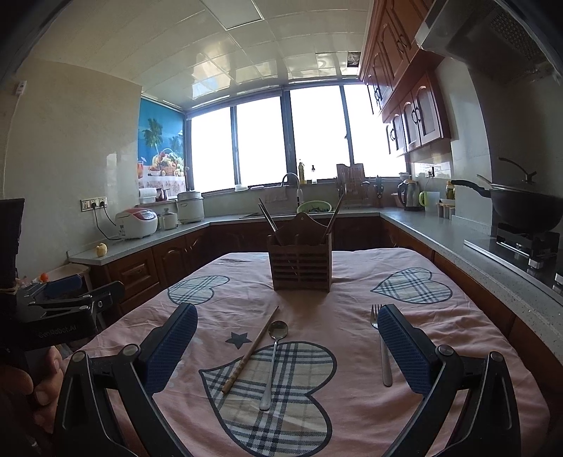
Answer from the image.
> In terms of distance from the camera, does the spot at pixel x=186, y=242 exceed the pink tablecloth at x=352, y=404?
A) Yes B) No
A) Yes
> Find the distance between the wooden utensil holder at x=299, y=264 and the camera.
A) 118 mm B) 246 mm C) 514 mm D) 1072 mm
C) 514 mm
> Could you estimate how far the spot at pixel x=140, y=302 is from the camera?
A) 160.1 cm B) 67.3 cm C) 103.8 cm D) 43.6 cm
C) 103.8 cm
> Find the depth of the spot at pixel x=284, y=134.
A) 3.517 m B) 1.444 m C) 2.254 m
C) 2.254 m
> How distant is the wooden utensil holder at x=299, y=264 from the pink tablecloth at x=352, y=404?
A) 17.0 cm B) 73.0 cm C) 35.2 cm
C) 35.2 cm
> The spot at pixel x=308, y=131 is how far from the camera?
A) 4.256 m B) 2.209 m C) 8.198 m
B) 2.209 m
